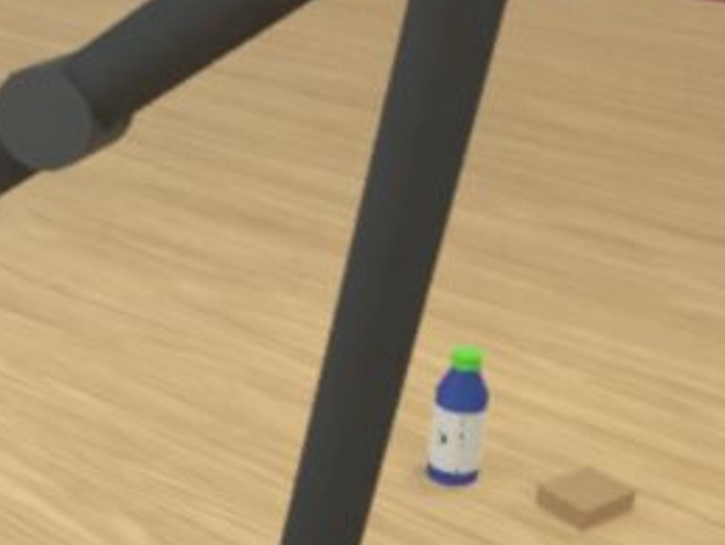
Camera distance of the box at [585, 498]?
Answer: around 1.19 m
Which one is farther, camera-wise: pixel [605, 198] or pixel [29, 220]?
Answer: pixel [605, 198]
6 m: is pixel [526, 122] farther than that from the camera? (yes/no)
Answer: no
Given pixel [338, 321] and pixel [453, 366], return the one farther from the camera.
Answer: pixel [453, 366]
